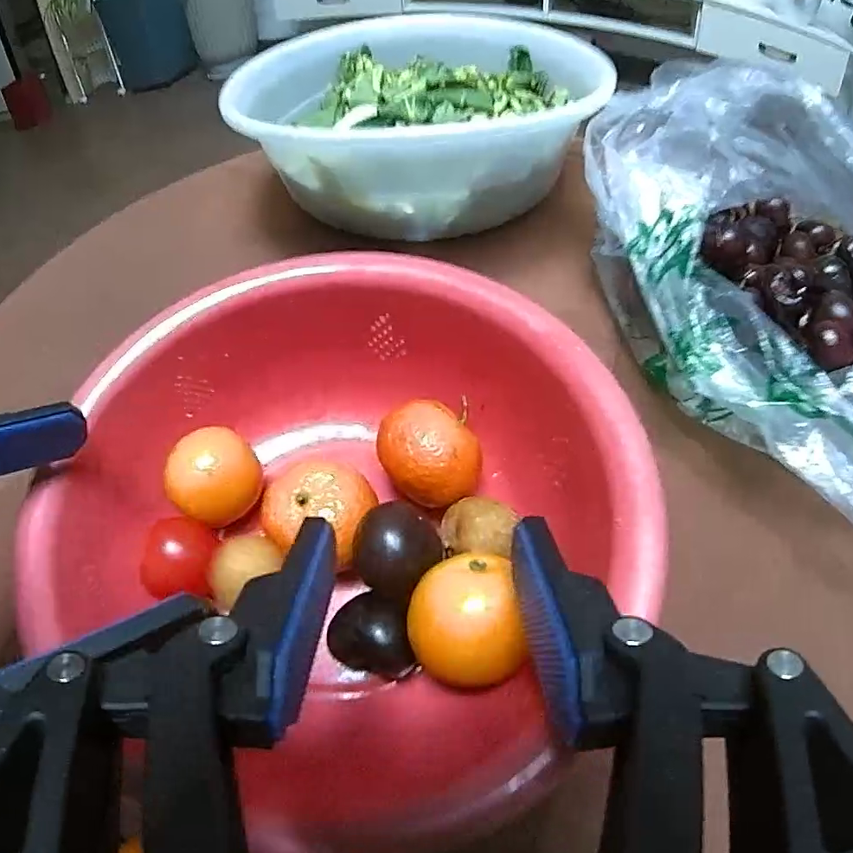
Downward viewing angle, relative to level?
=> 57°
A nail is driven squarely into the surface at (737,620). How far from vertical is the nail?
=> 0°
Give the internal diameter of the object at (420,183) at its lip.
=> 22.0 cm
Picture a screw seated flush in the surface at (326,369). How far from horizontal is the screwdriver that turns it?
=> 31°
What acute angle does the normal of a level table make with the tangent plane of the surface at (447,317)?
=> 23°
